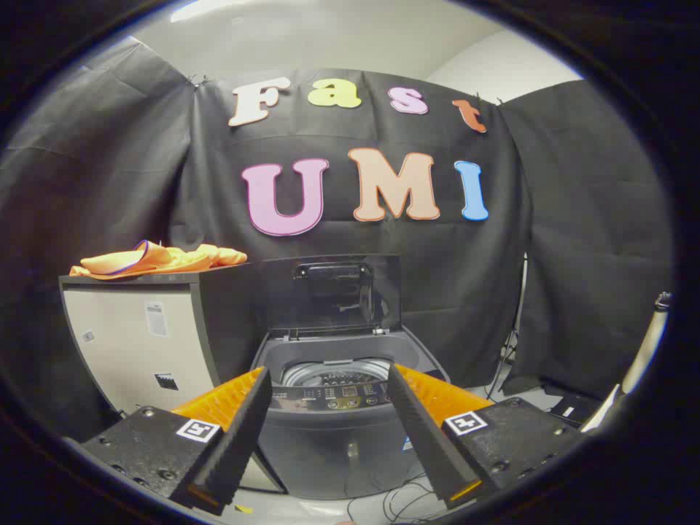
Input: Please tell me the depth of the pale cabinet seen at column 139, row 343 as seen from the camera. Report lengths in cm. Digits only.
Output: 26.5
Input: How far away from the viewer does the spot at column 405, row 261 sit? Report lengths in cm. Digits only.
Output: 82.8
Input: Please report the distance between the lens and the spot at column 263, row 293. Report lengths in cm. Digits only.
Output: 56.5
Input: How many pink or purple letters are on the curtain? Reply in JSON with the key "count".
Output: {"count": 2}
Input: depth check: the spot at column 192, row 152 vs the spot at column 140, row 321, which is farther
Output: spot at column 192, row 152
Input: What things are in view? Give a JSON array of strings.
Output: ["washing machine", "cabinet", "orange cloth", "colourful letters", "black curtains", "gripper fingers", "cables"]
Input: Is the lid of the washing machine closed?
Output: No, the lid is standing open.
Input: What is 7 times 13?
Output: It's 91.
